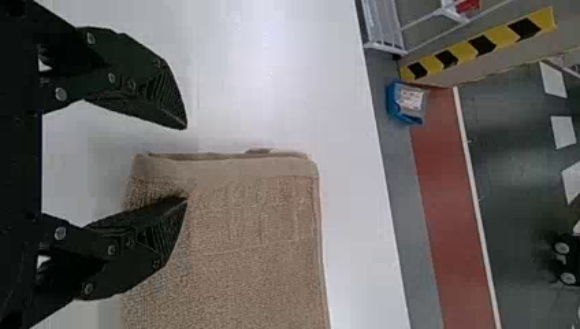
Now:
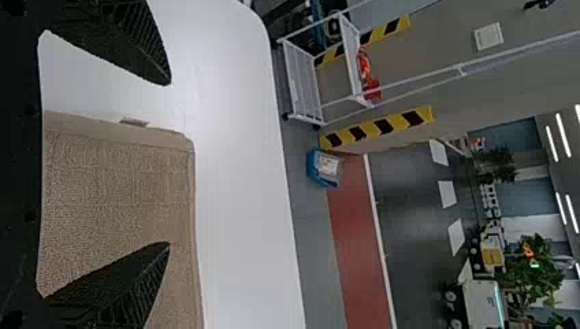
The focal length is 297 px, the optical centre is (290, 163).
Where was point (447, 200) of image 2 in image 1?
[563, 140]
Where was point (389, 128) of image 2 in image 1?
[489, 46]
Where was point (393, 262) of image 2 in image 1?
[487, 207]
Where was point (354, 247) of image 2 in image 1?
[443, 190]
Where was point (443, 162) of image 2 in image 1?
[560, 93]
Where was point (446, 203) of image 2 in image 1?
[561, 143]
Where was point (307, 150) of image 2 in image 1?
[386, 84]
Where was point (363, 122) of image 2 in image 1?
[453, 44]
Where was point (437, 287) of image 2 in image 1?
[543, 236]
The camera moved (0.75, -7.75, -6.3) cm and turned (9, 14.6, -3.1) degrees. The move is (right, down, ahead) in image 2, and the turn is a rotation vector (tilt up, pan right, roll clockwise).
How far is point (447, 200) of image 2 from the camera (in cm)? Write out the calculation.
In image 1: (563, 140)
Lens distortion: small
With the camera's turn undone = (563, 140) rotated by (-9, -14.6, 3.1) degrees = (448, 197)
Disparity in y = 197 - 200 = -3 px, too small to triangulate
Depth ~ 644.0 cm
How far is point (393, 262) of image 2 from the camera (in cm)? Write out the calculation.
In image 1: (487, 207)
Lens distortion: small
With the camera's turn undone = (487, 207) rotated by (-9, -14.6, 3.1) degrees = (393, 256)
Disparity in y = 256 - 262 = -6 px, too small to triangulate
Depth ~ 302.0 cm
